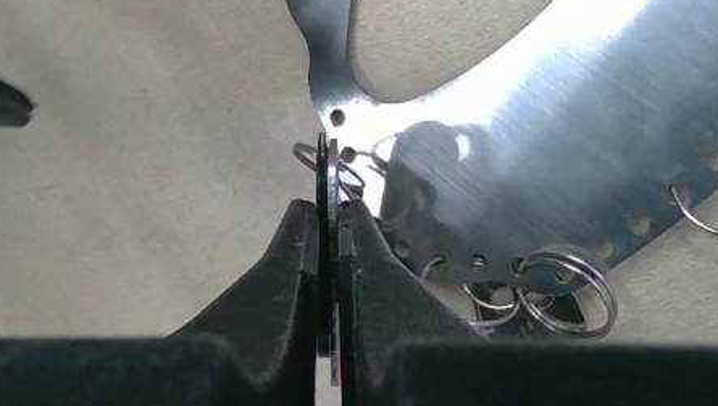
Measured from the camera, pixel [208, 137] sits behind pixel [5, 102] by ninety-three millimetres.
Pixel [265, 186] lies at roughly one hundred ninety millimetres from the camera.
Comparing pixel [87, 226] with pixel [299, 70], the nearer to the camera is pixel [299, 70].
